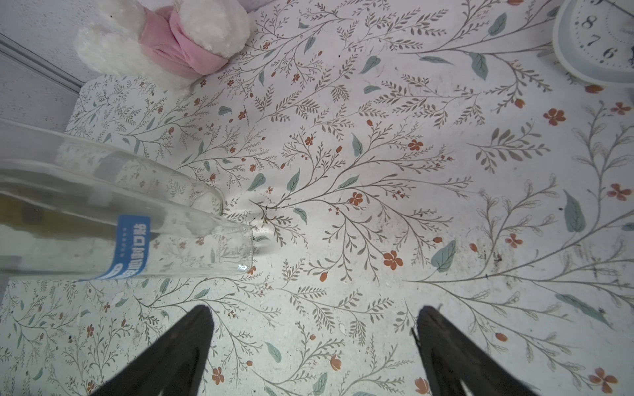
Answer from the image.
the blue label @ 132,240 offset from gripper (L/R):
Left by 0.138 meters.
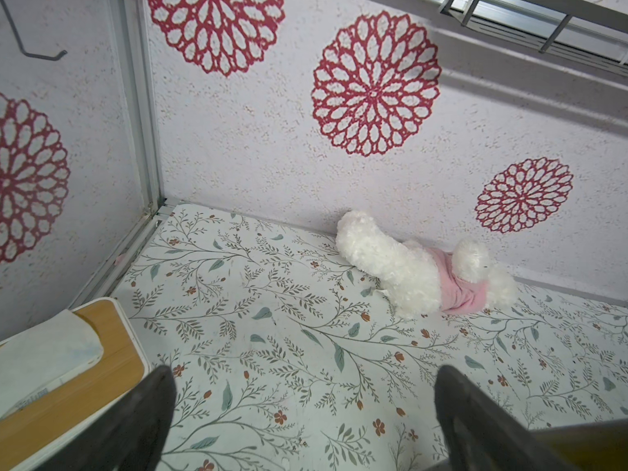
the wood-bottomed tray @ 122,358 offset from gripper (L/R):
Left by 0.188 meters.
